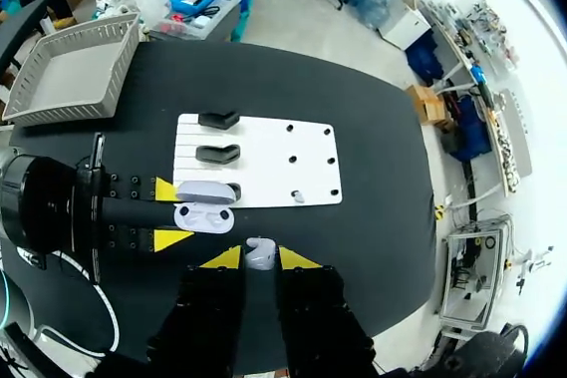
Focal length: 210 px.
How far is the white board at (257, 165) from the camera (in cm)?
37.7
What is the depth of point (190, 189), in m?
0.15
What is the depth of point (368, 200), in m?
0.40
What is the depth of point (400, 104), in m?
0.52
